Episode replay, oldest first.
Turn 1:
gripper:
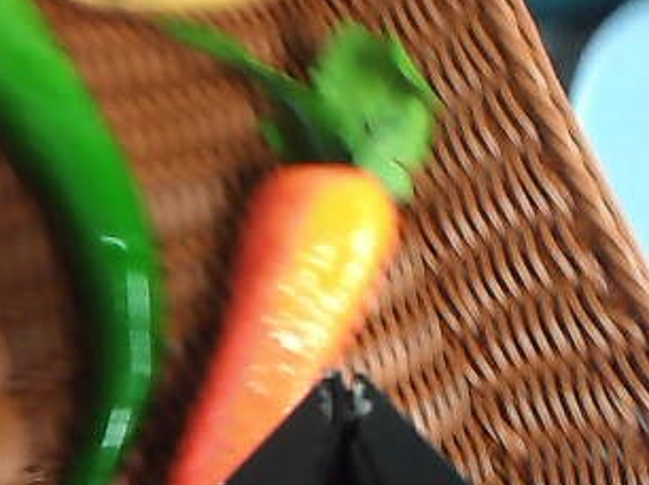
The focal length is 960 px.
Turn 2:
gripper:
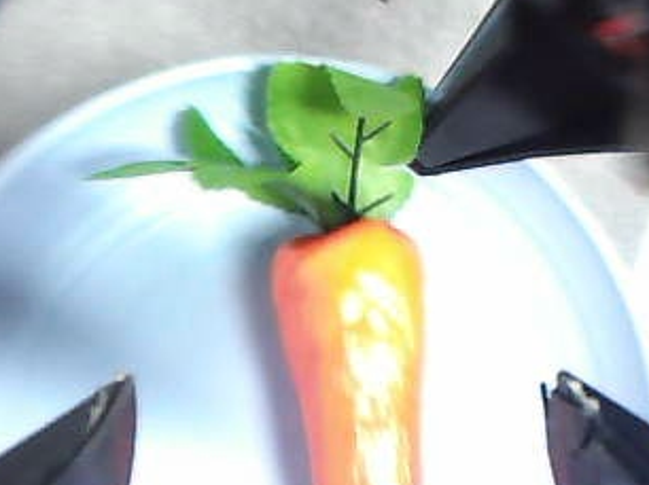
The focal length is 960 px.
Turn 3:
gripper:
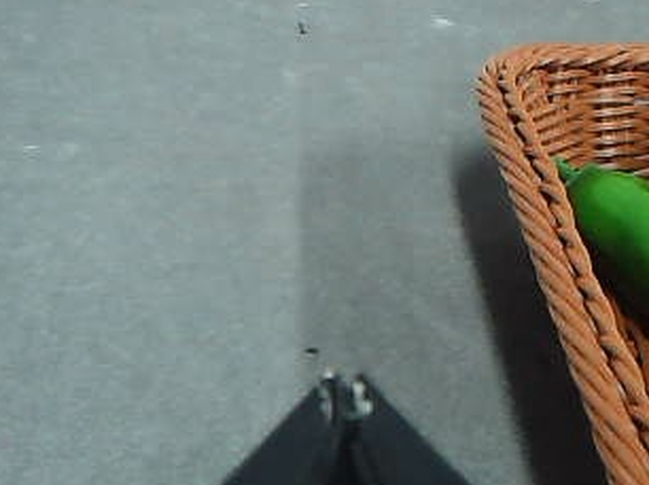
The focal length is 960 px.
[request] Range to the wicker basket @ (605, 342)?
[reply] 21.6 cm
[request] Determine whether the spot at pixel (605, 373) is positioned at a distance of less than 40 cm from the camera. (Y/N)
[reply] Y
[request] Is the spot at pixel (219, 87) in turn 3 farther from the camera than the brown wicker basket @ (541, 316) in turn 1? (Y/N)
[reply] Y
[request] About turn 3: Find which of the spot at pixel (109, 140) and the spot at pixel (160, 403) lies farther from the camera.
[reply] The spot at pixel (109, 140)
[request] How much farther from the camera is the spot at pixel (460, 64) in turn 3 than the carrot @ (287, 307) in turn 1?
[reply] 23.3 cm
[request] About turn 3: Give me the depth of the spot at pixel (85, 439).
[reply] 27.3 cm
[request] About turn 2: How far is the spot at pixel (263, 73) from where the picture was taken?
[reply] 31.0 cm
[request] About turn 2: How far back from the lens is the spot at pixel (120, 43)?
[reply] 33.6 cm
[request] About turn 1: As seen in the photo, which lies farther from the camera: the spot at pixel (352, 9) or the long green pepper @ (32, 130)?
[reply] The spot at pixel (352, 9)
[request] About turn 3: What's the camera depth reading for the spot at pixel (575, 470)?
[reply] 26.9 cm
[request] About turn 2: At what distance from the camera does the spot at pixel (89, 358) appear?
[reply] 30.2 cm
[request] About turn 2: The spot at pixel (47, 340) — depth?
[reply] 30.2 cm
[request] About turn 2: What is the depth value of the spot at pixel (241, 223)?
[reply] 32.4 cm
